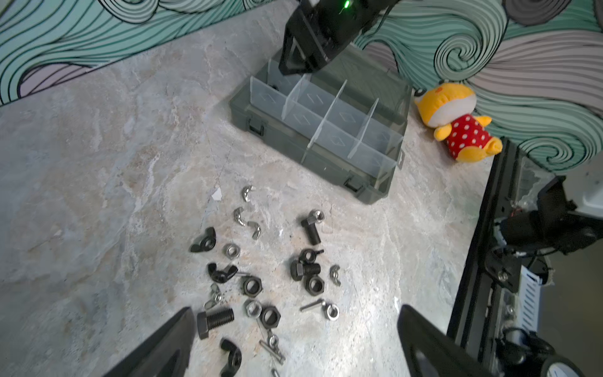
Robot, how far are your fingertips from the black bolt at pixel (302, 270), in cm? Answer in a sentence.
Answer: The black bolt at pixel (302, 270) sits 20 cm from the gripper's fingertips.
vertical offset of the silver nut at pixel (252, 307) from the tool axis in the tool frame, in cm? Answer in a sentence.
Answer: The up/down move of the end effector in its own frame that lines it up with the silver nut at pixel (252, 307) is 16 cm down.
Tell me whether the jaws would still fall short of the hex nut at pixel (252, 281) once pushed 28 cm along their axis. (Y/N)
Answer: N.
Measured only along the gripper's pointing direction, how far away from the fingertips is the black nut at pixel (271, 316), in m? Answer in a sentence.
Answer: The fingertips would draw level with the black nut at pixel (271, 316) after a forward move of 0.12 m.
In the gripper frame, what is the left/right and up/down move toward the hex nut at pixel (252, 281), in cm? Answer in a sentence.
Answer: The sideways and vertical offset from the gripper's axis to the hex nut at pixel (252, 281) is 6 cm to the left and 14 cm down.
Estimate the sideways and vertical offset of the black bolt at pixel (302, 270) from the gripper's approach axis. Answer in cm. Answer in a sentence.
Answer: The alignment correction needed for the black bolt at pixel (302, 270) in the gripper's own frame is 1 cm to the right and 13 cm down.
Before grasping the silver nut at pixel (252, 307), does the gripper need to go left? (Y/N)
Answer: Y.
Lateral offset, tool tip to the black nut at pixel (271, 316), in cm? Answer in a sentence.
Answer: The left/right displacement of the black nut at pixel (271, 316) relative to the tool tip is 3 cm to the left.
